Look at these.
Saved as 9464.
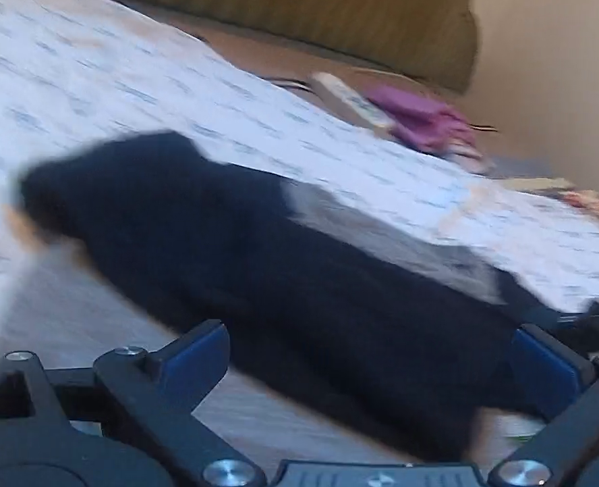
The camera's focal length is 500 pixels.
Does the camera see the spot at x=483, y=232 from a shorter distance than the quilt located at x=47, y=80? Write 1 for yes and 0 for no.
0
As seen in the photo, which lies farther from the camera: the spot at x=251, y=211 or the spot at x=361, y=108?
The spot at x=361, y=108
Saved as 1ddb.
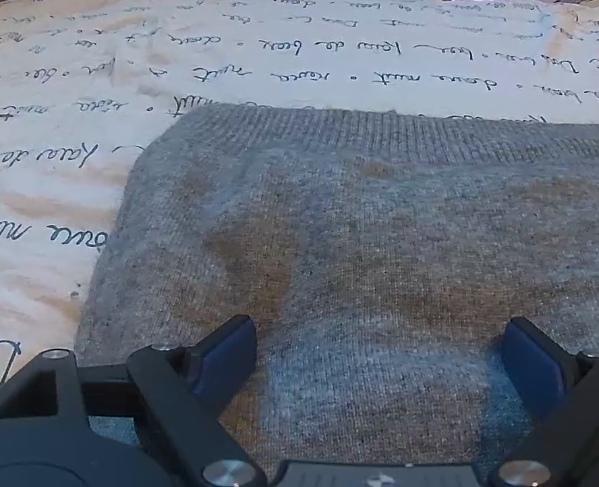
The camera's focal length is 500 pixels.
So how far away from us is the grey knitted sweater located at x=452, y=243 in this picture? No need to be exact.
Approx. 17 centimetres
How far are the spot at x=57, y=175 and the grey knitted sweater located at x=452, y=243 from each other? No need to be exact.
Approx. 20 centimetres
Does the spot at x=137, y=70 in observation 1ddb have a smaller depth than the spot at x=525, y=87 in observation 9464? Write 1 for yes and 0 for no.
1
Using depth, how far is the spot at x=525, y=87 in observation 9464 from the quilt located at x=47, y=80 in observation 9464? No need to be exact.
Approx. 202 centimetres
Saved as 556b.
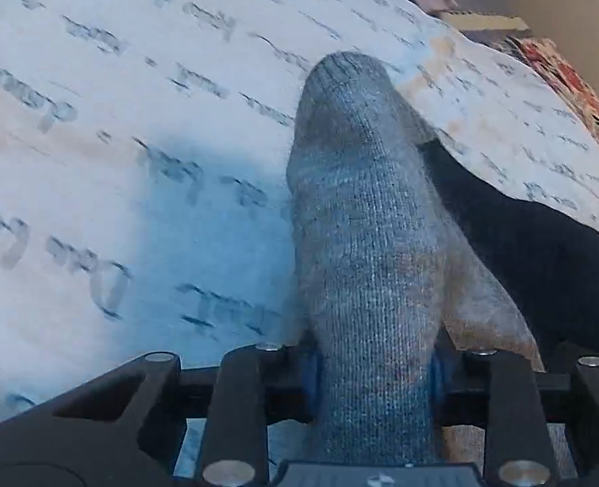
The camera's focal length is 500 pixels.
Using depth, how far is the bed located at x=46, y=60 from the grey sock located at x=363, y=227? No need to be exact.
Approx. 19 centimetres
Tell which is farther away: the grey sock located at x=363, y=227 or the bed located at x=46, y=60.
The bed
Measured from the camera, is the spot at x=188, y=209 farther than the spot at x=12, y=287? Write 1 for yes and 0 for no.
1
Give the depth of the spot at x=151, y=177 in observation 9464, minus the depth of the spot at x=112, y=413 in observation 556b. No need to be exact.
22 centimetres
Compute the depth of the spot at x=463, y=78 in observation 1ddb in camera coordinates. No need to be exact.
Approx. 34 centimetres
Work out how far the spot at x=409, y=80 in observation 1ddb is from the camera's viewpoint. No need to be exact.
Approx. 34 centimetres
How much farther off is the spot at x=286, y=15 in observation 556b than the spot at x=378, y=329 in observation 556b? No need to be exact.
Approx. 25 centimetres
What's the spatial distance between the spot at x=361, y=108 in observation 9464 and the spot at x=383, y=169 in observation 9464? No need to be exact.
Approx. 35 centimetres
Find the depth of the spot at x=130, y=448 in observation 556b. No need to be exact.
Approx. 7 centimetres
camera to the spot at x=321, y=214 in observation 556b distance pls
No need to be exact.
Approx. 14 centimetres
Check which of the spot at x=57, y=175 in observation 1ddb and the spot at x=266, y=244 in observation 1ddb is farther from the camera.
The spot at x=57, y=175 in observation 1ddb
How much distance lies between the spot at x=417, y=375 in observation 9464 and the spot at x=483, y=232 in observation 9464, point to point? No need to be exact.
Approx. 31 centimetres
